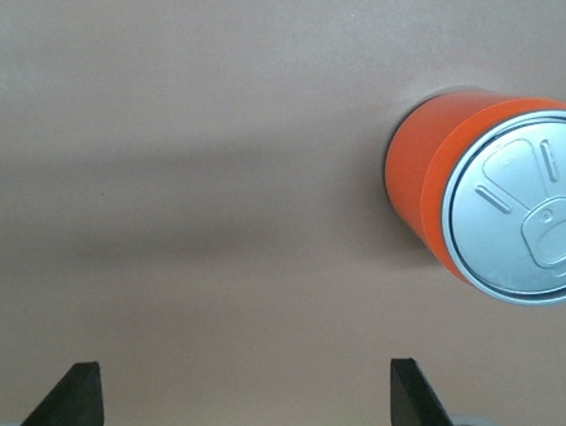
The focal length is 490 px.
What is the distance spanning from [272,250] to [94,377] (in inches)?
18.96

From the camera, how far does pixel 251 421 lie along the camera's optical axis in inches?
27.28

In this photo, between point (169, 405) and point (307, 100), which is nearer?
point (307, 100)

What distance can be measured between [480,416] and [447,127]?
0.450 m

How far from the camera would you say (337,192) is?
1.988 ft

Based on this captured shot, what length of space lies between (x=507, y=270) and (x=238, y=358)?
38.3 centimetres

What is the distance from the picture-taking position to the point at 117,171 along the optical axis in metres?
0.602

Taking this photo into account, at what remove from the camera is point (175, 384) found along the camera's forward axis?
0.679m

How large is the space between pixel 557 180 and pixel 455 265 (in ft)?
0.348

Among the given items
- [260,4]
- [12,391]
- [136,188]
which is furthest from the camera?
[12,391]

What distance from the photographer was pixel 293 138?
0.589 m

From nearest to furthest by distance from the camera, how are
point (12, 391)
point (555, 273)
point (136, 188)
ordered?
point (555, 273), point (136, 188), point (12, 391)

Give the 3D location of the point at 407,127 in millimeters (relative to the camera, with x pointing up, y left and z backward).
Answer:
(97, -139, -548)

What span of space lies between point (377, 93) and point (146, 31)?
0.281m

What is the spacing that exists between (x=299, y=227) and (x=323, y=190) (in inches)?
2.19

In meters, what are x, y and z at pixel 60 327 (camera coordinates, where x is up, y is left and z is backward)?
(-0.153, 0.298, -0.658)

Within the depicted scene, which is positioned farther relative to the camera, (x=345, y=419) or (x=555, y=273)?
(x=345, y=419)

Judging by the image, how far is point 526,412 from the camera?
68.2cm

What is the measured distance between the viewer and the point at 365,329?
0.653 m

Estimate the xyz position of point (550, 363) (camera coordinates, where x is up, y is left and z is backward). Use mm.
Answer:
(-200, -356, -662)

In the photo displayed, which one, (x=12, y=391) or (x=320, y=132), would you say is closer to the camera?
(x=320, y=132)

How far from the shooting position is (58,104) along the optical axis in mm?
580

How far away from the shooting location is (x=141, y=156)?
59.7 centimetres
